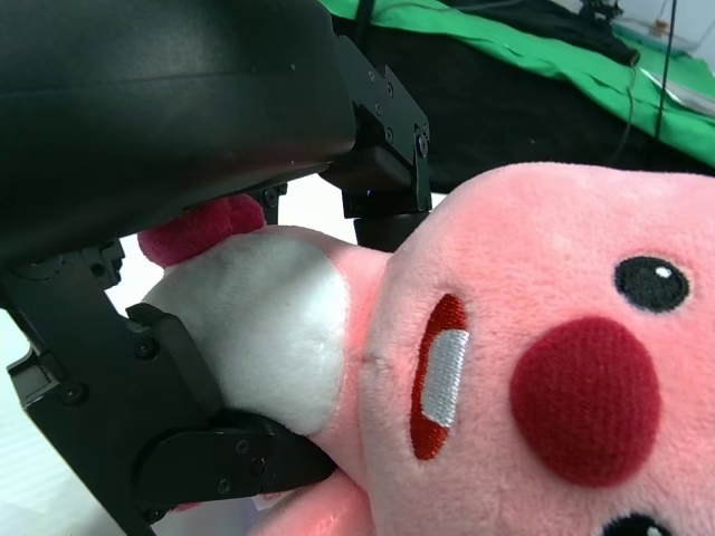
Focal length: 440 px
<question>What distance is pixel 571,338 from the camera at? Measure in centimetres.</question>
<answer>Looks like 6.5 centimetres.</answer>
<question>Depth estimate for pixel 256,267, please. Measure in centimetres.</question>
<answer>The depth is 9.2 centimetres.</answer>
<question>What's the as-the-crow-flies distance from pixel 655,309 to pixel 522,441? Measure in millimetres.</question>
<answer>Around 28 millimetres.</answer>
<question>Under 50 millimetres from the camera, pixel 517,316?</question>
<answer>no</answer>
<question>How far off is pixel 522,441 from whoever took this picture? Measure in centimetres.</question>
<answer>Approximately 6.4 centimetres.</answer>
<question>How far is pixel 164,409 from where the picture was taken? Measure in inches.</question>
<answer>3.0 inches.</answer>
